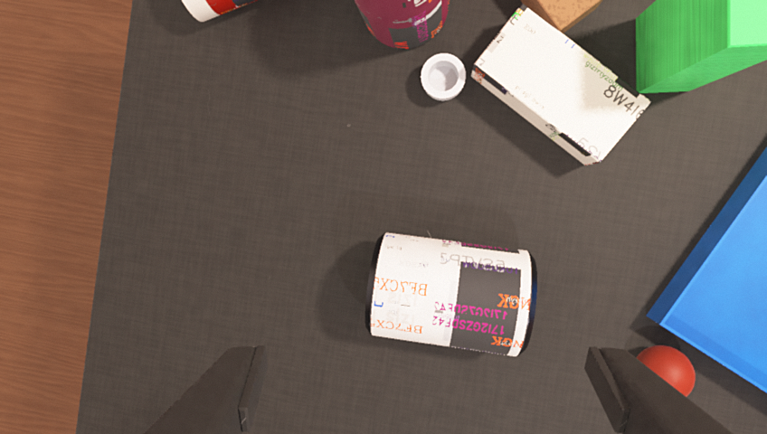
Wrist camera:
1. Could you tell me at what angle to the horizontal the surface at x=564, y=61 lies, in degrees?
Roughly 0°
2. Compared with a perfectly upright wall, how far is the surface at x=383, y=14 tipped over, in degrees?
Roughly 0°
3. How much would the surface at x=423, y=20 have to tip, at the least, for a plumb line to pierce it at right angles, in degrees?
Roughly 90°
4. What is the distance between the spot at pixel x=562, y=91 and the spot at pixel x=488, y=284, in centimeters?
Roughly 14.1 cm
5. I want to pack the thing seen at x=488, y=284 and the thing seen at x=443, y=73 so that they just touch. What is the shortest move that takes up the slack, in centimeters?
Roughly 10.3 cm
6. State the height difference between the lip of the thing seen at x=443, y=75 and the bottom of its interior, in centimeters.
Roughly 1.5 cm
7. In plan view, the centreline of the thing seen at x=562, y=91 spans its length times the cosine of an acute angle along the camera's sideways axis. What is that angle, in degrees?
Roughly 39°
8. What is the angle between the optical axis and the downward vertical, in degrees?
Roughly 7°
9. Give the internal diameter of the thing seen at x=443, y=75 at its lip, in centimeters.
Roughly 2.3 cm
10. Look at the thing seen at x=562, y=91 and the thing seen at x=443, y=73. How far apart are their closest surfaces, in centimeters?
Roughly 0.5 cm
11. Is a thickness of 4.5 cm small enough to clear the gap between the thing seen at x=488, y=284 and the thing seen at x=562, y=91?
Yes
